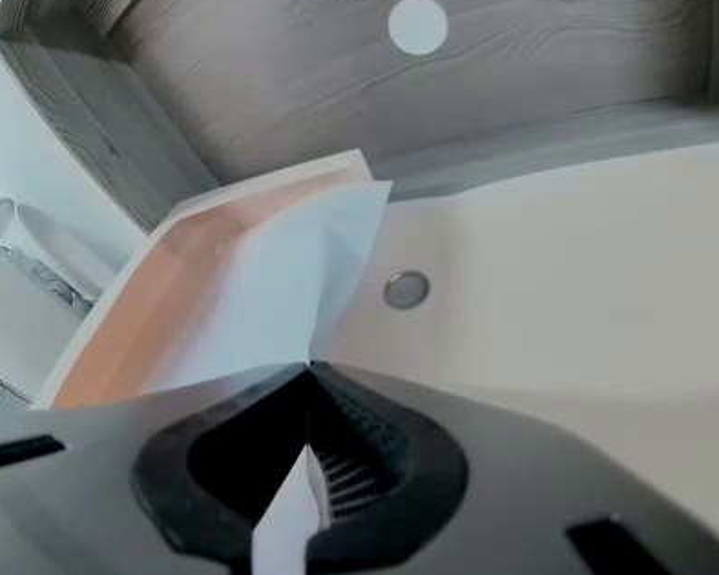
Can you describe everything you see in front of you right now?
My dark grey and black gripper fills the bottom of the view, in front of a smooth cream-white surface with a round metallic disc on it. To the left is a pale sheet-like shape beside an orange-pink area with a white edge. Grey wood-grain panels run along the top, with a flat white circle on them.
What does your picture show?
It shows a close view past a dark gripper of a cream-white surface with a small metallic disc, an orange-pink area on the left and grey wood-grain panels behind.
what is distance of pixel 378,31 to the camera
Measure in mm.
171
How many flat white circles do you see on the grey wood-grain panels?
There is one.
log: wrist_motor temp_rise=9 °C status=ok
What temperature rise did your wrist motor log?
The logged temperature rise is 9 °C.
